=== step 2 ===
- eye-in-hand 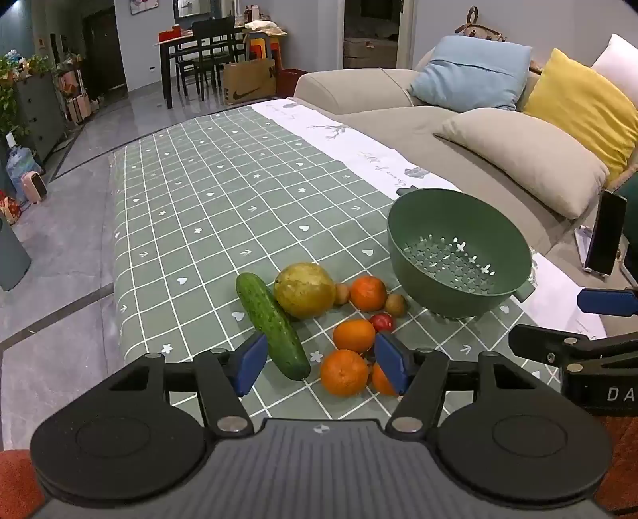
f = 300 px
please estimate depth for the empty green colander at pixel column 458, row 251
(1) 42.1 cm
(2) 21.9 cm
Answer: (1)
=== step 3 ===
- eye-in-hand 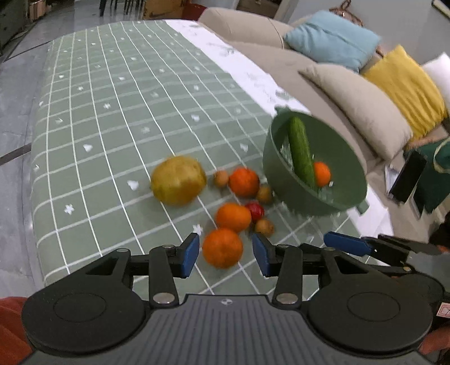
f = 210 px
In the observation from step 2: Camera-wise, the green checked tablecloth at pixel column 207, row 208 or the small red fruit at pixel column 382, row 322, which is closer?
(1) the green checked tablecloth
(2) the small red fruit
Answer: (2)
